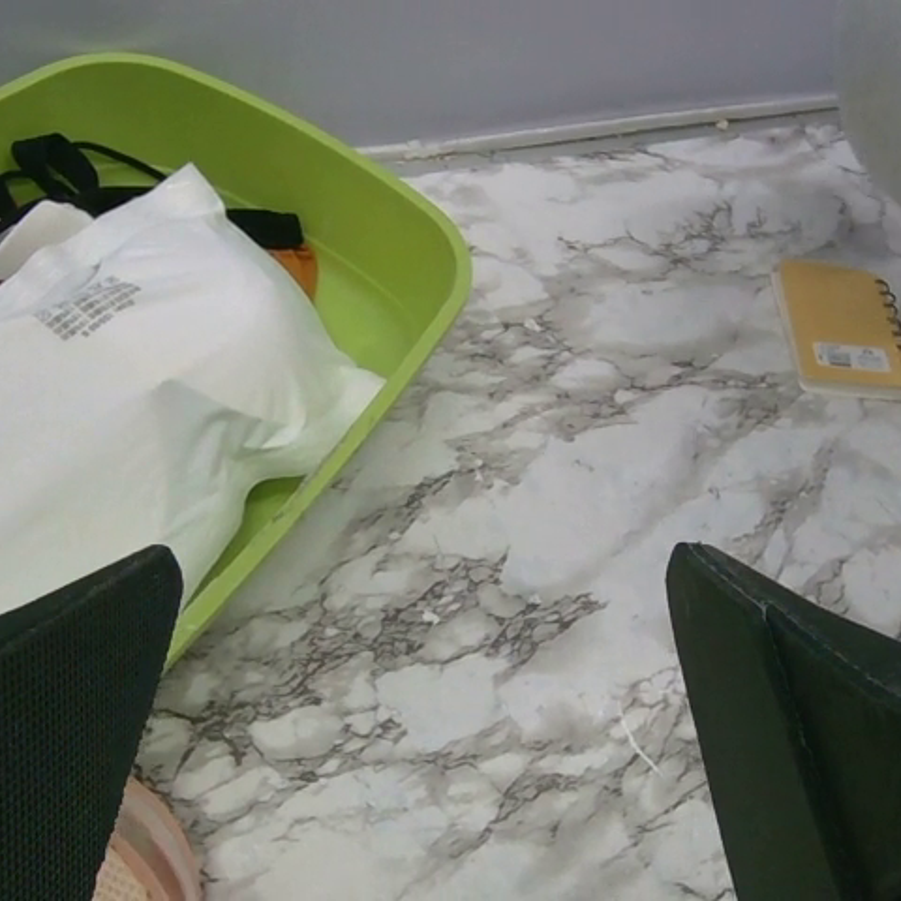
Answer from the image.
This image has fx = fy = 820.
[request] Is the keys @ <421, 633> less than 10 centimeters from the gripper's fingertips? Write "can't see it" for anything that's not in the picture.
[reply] can't see it
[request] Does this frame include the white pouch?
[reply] Yes.
